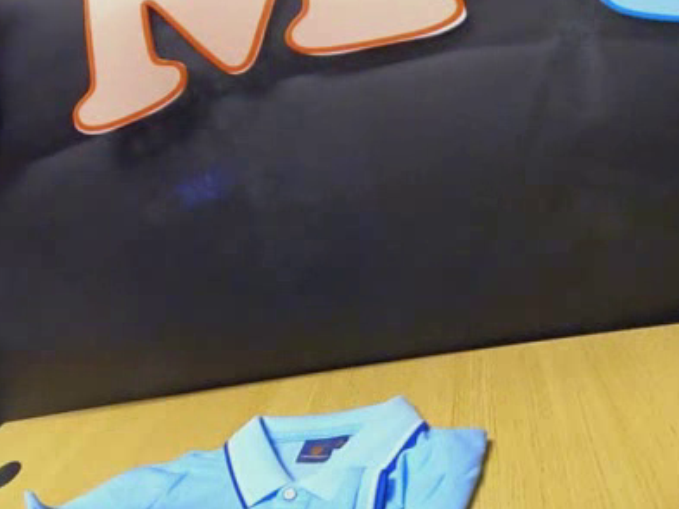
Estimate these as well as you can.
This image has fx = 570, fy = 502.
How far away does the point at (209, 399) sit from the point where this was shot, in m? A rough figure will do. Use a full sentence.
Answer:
The point at (209, 399) appears at a camera distance of 0.56 m.
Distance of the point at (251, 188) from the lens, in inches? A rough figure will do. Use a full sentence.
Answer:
The range from the camera to the point at (251, 188) is 19 in.
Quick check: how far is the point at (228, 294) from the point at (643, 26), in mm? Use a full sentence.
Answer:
Going straight from the point at (228, 294) to the point at (643, 26) covers 472 mm.
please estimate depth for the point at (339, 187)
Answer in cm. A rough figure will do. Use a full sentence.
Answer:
From where the picture was taken, the point at (339, 187) is about 48 cm away.
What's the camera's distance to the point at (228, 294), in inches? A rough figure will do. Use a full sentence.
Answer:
From the lens, the point at (228, 294) is about 21 in away.
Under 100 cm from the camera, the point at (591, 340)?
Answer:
yes
